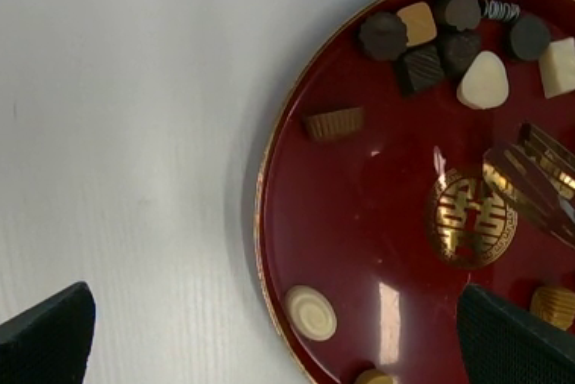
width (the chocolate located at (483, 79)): 1.2 inches
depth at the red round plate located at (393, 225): 14.9 inches
